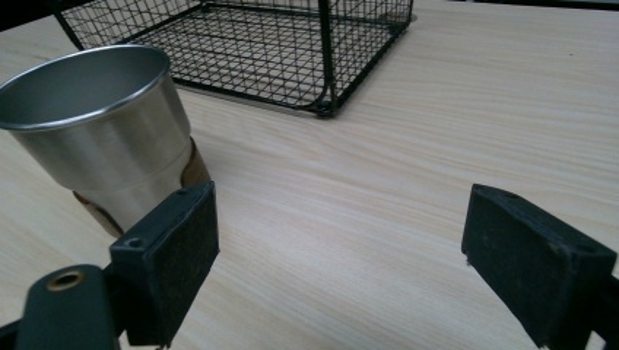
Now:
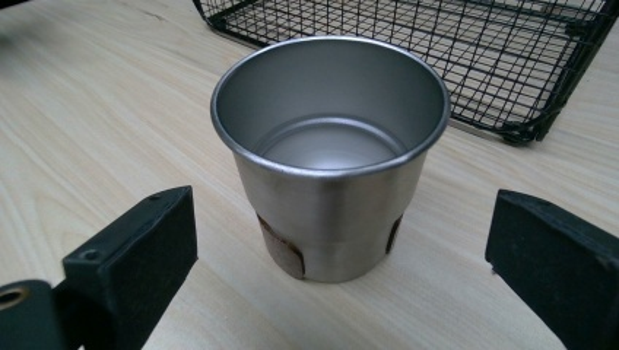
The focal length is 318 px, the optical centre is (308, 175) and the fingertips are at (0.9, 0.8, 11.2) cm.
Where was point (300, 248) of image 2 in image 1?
[100, 206]
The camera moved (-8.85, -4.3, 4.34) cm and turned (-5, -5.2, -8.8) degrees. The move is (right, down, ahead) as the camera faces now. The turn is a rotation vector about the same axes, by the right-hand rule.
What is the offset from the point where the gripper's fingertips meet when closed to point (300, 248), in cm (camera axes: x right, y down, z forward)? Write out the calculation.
Match in image 1: (100, 206)
Lens distortion: small
Without the rotation = (100, 206) rotated by (5, 5.2, 8.8) degrees = (139, 149)
Shift in x = 139 − 300 = -161 px
Pixels from centre = 139 − 308 = -169 px
Depth = (focal length × move right − pixels from centre × move ahead) / shift = (318 × (-8.85) − (-169) × 4.34) / (-161) = (-2814.3 − (-733.46)) / (-161) = -2080.84 / (-161) = 12.9 cm
Right of the camera = (x − centre x) × depth / focal length = (300 − 308) × 12.9 / 318 = -0.3 cm
Down from the camera = (y − centre y) × depth / focal length = (248 − 175) × 12.9 / 318 = 3.0 cm
From the fingertips = (right, down, depth) − fingertips = (-0.3, 3.0, 12.9) − (0.9, 0.8, 11.2) = (-1.2, 2.2, 1.7) cm
If I closed now, would that point be between the fingertips? no
